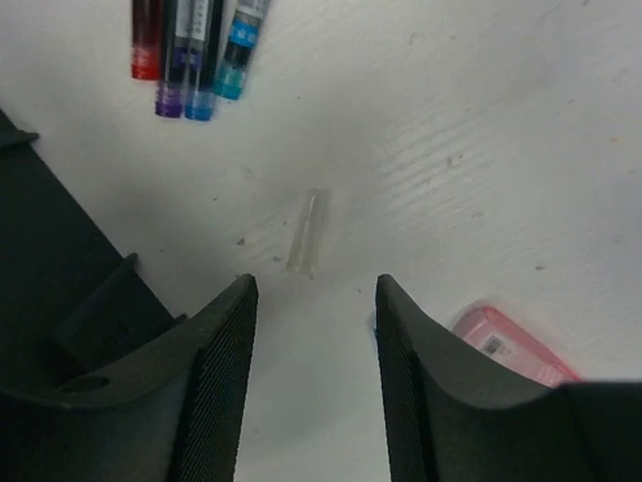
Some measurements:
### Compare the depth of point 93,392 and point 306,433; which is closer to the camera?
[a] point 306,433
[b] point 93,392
b

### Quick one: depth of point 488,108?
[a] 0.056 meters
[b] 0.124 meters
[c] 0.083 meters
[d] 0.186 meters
d

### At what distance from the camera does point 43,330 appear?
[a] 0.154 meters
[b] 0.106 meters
a

